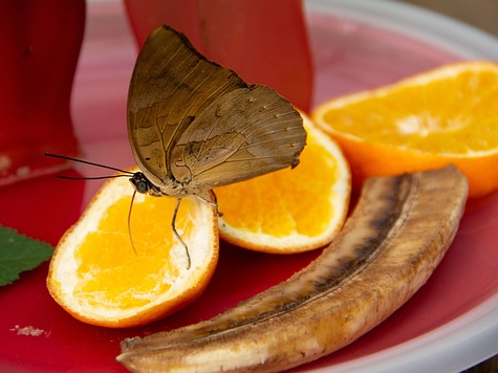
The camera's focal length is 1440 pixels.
Q1. What's the butterfly's width? (Unit: millimetres) Use a full sentence.
A1. The butterfly is roughly 63 mm across.

Q2. Edge to edge, how wide is the orange slice @ 126,271? (Unit: millimetres) Use a full sentence.
A2. To fit around the orange slice @ 126,271, the fingers should spread 63 mm.

Q3. How far does the butterfly lie from the point of view of this shot? (Unit: millimetres) Use a full sentence.
A3. The distance between the lens and the butterfly is 496 mm.

Q4. Depth reading at the orange slice @ 126,271? (Unit: millimetres) Use a full sentence.
A4. Judging by eye, the orange slice @ 126,271 is 502 mm from the camera.

